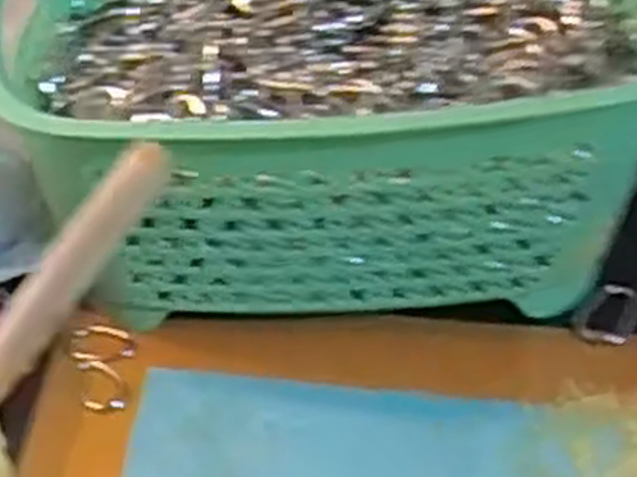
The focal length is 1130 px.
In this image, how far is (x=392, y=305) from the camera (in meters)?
0.464

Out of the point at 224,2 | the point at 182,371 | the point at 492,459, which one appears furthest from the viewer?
the point at 224,2

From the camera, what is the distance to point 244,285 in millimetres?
449

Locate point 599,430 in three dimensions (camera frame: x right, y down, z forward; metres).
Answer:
(0.104, 0.072, 0.432)

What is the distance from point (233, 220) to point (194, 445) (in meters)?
0.088

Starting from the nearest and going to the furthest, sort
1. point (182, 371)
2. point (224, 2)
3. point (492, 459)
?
point (492, 459) → point (182, 371) → point (224, 2)

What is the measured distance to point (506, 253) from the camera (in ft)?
1.481

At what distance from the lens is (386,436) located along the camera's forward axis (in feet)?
1.391

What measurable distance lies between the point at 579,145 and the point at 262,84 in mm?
132

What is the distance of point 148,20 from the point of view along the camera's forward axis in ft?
1.683

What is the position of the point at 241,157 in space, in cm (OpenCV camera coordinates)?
(-2.7, -2.8, 40.2)

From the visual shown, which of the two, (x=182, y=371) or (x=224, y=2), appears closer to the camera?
(x=182, y=371)

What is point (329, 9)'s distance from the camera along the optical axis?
0.532 meters

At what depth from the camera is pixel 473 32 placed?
513mm

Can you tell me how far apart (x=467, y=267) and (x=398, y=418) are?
0.066m

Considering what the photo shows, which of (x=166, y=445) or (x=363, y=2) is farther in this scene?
(x=363, y=2)

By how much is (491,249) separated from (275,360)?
0.319 ft

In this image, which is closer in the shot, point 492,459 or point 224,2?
point 492,459

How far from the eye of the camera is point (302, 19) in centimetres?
51.5

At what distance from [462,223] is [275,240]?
69 mm

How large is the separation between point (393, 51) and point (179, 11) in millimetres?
98

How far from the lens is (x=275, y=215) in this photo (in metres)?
0.420

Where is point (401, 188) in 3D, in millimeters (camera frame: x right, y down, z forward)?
(29, -17, 414)
